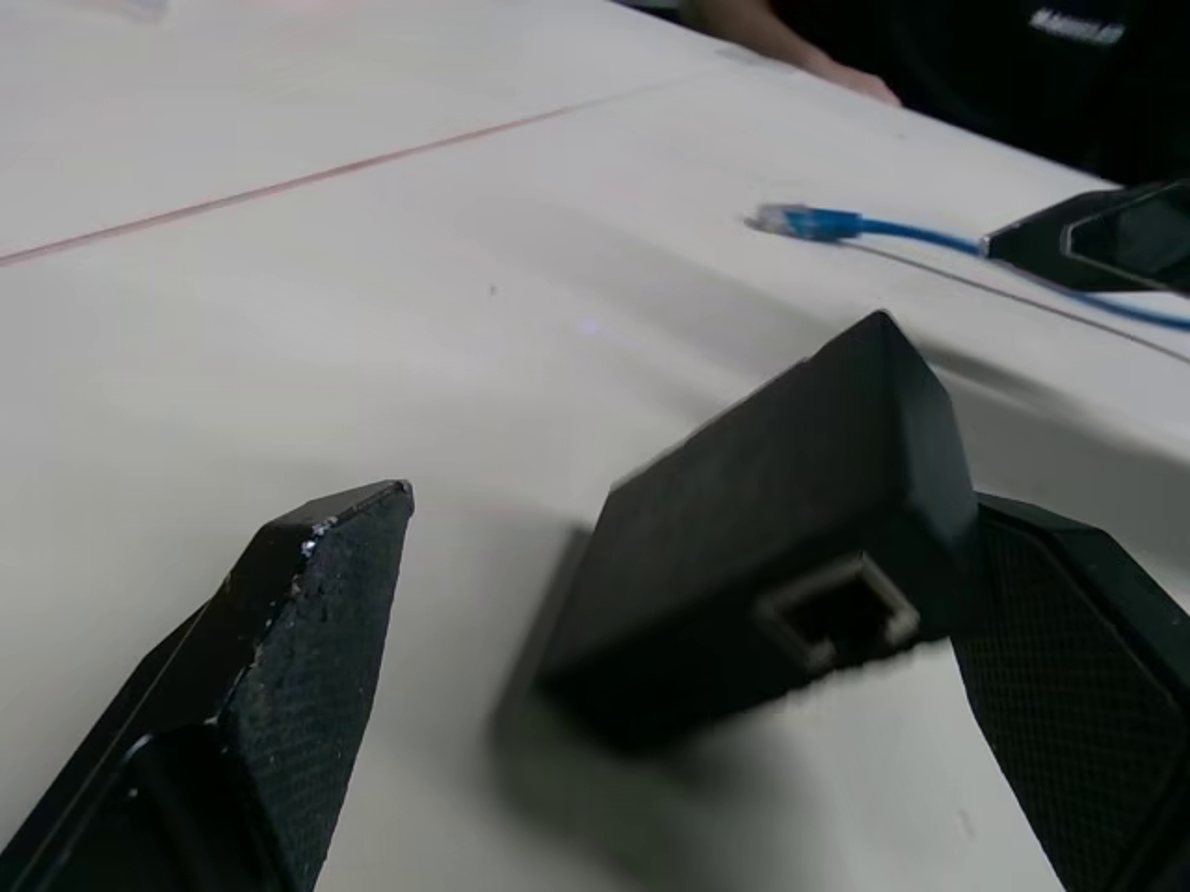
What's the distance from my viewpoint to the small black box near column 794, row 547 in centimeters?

Roughly 7.9 cm.

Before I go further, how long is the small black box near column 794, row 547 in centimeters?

It's 6.1 cm long.

